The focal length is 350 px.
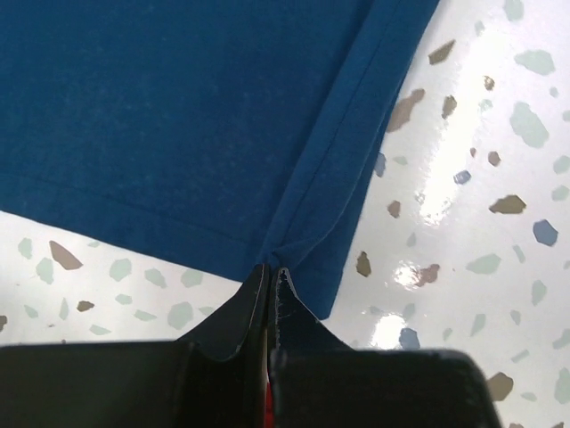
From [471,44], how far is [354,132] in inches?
3.52

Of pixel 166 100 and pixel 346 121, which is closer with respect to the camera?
pixel 346 121

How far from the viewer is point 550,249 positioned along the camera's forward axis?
0.652ft

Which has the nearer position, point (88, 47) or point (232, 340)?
point (232, 340)

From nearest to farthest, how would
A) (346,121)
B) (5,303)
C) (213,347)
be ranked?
1. (213,347)
2. (346,121)
3. (5,303)

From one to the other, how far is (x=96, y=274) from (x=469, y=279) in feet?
0.782

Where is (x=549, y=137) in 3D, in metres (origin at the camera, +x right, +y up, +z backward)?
(0.148, 0.045, -0.196)

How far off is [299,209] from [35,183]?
18.5 cm

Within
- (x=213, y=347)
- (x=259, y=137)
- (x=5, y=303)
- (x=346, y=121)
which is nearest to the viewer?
(x=213, y=347)

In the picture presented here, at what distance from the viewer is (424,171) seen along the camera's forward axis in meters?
0.205

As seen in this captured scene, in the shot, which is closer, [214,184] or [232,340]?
[232,340]

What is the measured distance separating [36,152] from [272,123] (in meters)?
0.163

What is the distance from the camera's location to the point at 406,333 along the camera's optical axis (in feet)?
0.690

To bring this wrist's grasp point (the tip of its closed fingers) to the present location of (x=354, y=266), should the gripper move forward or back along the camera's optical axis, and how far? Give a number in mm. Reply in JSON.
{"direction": "forward", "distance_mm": 64}

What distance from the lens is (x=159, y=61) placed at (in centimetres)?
21.9

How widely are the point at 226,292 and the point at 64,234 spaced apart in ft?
0.389

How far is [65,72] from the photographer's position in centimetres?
22.7

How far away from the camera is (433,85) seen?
0.662 feet

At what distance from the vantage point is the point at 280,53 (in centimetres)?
20.9

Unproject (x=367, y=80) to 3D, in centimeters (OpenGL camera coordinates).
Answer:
(4.2, 7.4, -18.8)

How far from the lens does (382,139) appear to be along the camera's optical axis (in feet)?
0.675

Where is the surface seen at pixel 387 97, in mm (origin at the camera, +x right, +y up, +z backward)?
(53, 65, -188)

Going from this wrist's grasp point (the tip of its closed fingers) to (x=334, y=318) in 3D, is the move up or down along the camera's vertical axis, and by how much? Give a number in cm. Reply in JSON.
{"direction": "down", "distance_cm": 3.9}

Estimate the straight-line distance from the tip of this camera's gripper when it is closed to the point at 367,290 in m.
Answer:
0.086

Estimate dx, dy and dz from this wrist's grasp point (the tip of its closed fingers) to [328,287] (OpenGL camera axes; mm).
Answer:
(30, -18, -59)

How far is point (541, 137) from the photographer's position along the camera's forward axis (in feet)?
0.644

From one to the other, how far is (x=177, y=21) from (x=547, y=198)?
9.71 inches
